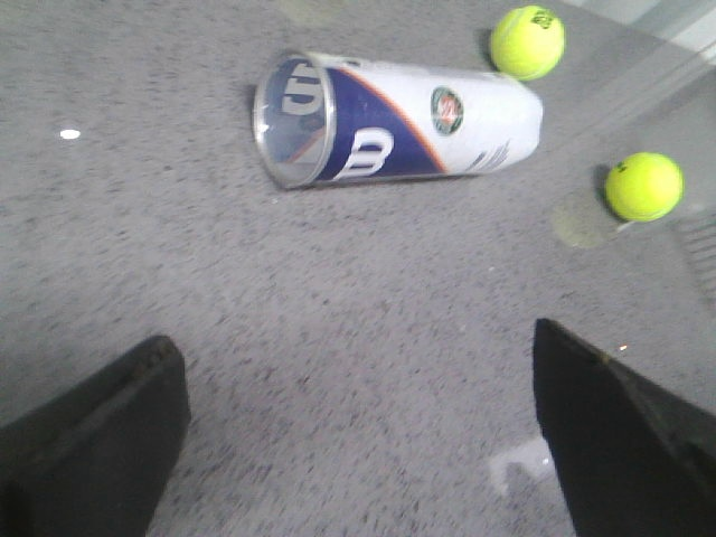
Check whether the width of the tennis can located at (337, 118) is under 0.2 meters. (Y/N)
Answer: Y
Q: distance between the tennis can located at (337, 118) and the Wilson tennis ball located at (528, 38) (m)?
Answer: 0.300 meters
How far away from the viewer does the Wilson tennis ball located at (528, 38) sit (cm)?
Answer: 50.0 centimeters
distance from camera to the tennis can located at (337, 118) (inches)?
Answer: 11.0 inches
